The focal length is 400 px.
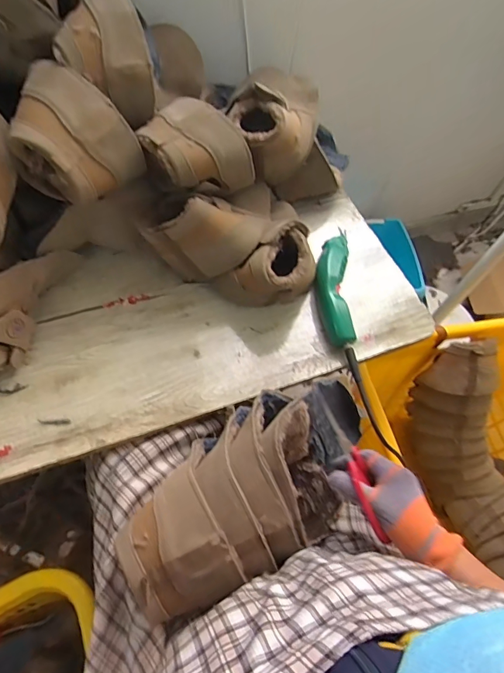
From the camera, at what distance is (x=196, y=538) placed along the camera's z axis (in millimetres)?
401

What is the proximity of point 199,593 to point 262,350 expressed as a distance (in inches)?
12.74

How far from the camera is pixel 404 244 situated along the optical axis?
1.205 metres

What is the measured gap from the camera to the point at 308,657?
0.231 metres

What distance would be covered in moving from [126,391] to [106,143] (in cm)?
31.8

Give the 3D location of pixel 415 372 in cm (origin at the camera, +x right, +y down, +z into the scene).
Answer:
(37.9, 8.3, 92.8)

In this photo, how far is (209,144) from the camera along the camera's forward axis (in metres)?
0.525

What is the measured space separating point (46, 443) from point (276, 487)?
30.0cm

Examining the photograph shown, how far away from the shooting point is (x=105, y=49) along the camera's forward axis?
1.573 ft

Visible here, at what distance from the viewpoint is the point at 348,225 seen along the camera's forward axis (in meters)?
0.771

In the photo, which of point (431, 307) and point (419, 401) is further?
point (431, 307)

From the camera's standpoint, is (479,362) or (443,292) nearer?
(479,362)

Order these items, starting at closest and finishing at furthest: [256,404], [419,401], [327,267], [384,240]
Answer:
[256,404] < [327,267] < [419,401] < [384,240]

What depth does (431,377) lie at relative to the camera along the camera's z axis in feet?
2.918

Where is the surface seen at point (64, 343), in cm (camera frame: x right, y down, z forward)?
(-27.3, 1.0, 58.2)

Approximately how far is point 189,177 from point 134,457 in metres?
0.373

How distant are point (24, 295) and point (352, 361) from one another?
467 mm

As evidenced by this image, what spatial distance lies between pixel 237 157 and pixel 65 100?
212mm

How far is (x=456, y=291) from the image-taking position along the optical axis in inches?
47.64

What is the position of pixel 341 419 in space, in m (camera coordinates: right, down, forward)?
(0.121, 0.113, 0.541)

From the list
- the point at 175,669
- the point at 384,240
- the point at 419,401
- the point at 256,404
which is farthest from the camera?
the point at 384,240

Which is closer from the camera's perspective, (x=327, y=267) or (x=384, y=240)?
(x=327, y=267)

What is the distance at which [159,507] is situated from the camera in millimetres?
422
